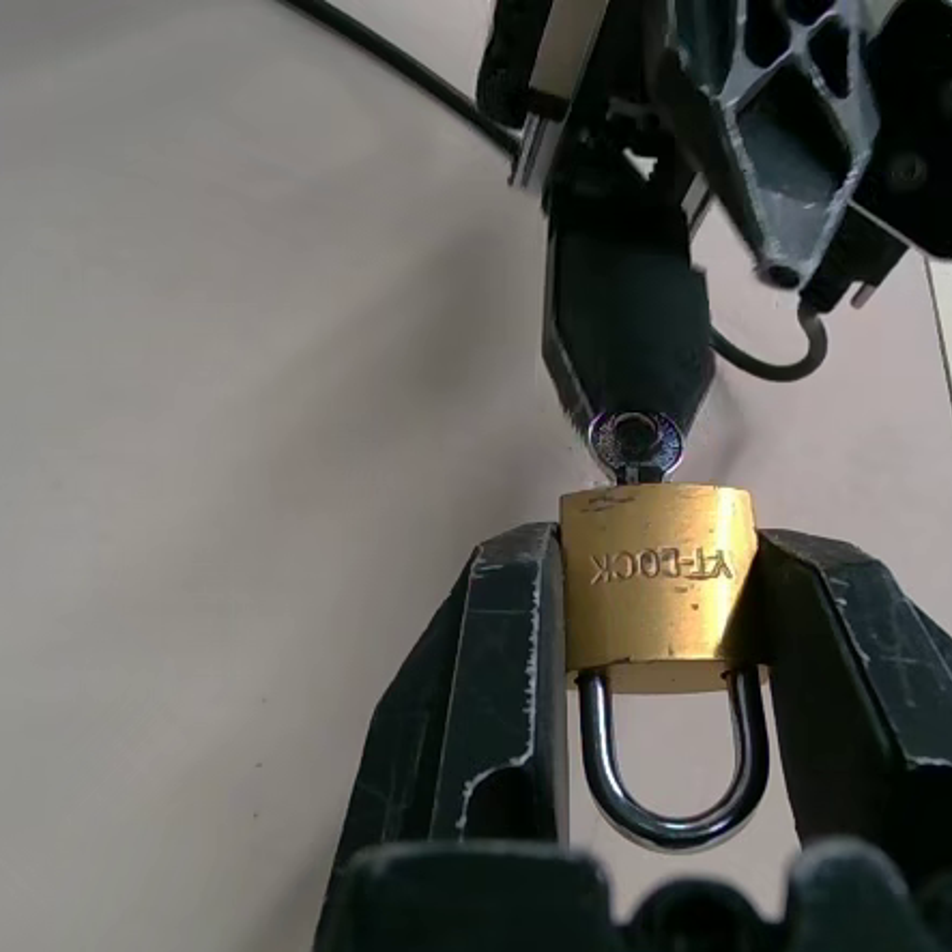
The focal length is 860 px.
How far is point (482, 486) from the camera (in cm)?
22.5
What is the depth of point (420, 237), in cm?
25.1
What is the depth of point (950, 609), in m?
0.31
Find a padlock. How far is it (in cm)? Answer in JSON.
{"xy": [656, 553], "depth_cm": 9.5}
